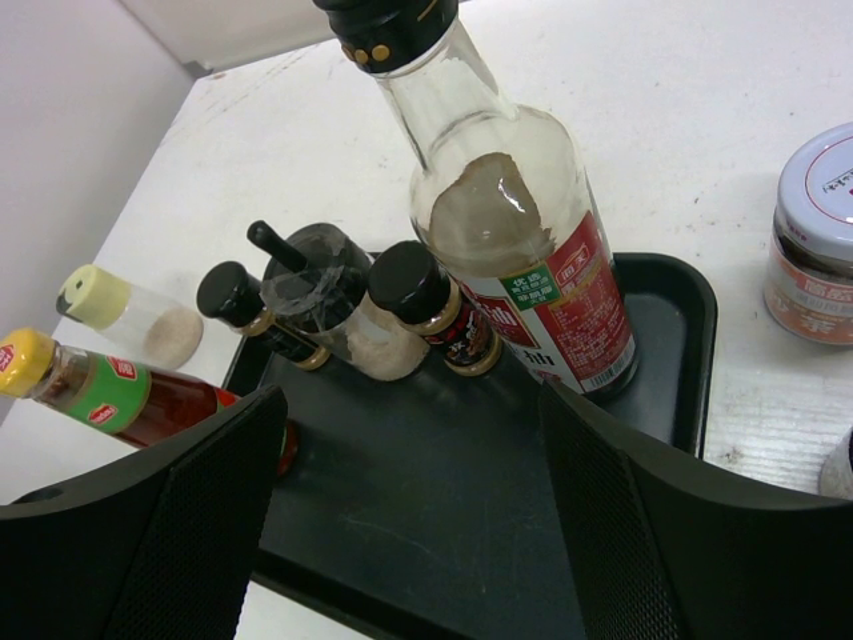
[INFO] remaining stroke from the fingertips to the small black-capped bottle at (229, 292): 14.9 cm
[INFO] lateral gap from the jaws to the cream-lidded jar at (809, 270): Right 16.5 cm
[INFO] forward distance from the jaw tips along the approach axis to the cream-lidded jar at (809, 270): 7.5 cm
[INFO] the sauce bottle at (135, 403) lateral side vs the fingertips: Left
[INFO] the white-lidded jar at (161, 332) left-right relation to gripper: Left
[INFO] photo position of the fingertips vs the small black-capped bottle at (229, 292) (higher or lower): Lower
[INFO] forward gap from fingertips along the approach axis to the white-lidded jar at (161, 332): 21.6 cm
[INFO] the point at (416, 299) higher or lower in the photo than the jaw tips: Higher
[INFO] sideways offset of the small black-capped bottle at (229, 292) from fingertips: Left 12.0 cm
